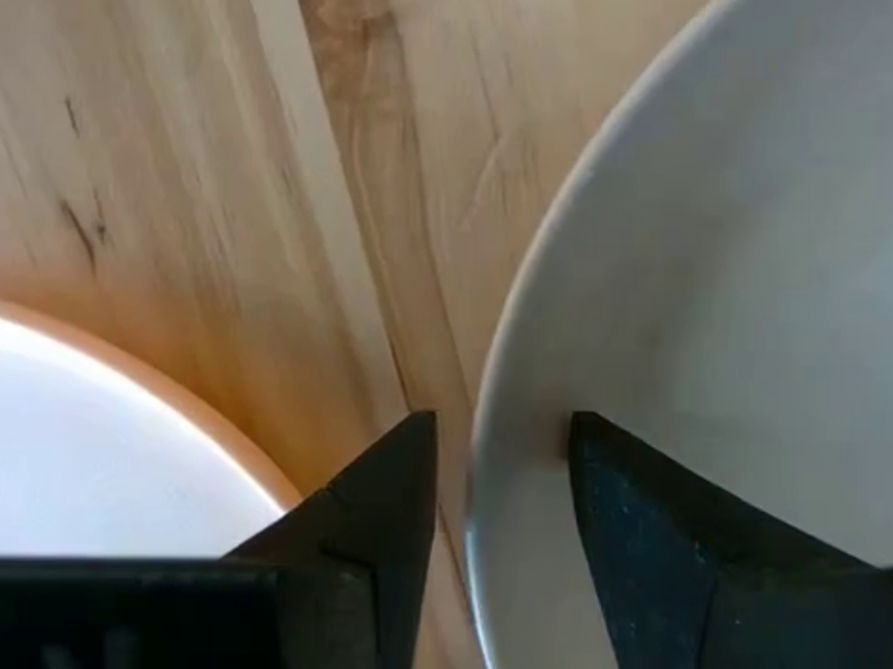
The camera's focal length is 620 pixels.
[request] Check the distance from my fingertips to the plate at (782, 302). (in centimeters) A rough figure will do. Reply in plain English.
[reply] Straight-line range from the fingertips to the plate at (782, 302): 5 centimeters.
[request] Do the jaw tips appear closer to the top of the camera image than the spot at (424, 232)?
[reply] No.
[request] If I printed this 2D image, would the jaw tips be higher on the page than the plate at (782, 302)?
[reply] No.
